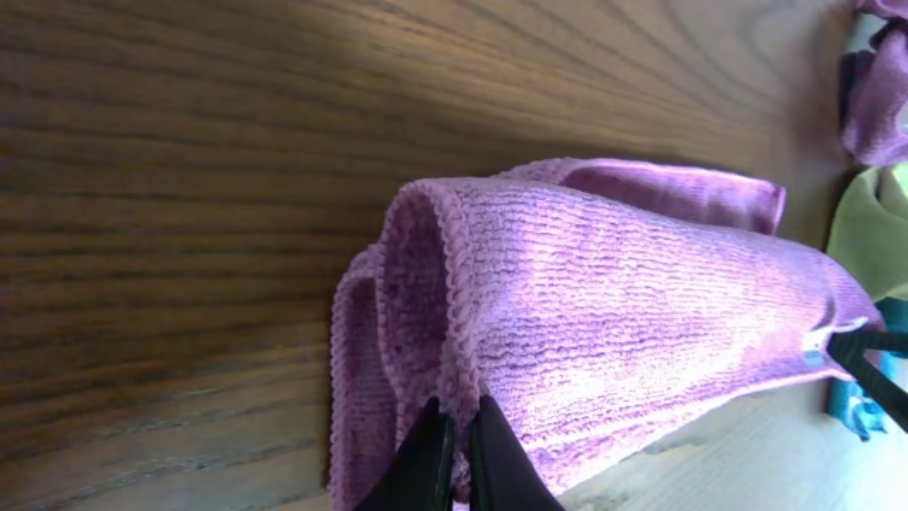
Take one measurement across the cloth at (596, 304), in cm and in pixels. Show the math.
True span: about 10.5 cm
Opposite edges: (585, 160), (610, 464)
Apparent span = sqrt((610 - 585)^2 + (464 - 160)^2) = 305 px
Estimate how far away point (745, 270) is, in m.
0.184
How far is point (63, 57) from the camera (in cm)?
8.7
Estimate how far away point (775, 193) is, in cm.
27.5
